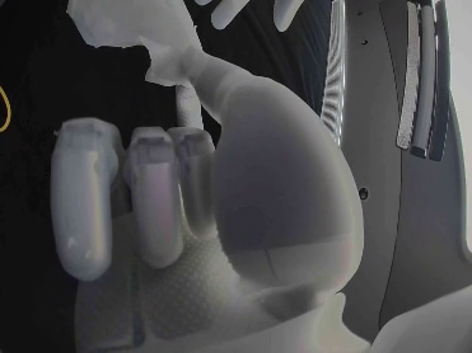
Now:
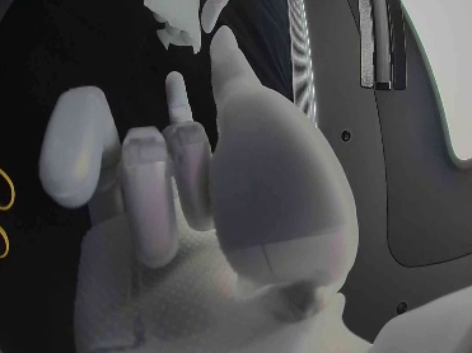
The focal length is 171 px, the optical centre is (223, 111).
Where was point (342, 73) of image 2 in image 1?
[373, 127]
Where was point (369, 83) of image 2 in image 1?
[404, 144]
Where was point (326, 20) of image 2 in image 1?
[365, 69]
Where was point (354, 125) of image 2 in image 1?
[374, 185]
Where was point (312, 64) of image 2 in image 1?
[343, 107]
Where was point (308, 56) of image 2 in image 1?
[340, 98]
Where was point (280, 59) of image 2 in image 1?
[313, 95]
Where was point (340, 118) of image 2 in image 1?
[361, 173]
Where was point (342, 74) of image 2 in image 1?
[373, 129]
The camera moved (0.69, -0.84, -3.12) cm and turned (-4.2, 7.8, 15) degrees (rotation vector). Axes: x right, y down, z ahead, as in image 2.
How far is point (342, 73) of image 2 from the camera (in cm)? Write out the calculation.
In image 1: (373, 127)
Lens distortion: too large to triangulate
Depth by eye ≈ 127.0 cm
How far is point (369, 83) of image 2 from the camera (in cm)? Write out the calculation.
In image 1: (404, 144)
Lens distortion: too large to triangulate
Depth by eye ≈ 37.4 cm
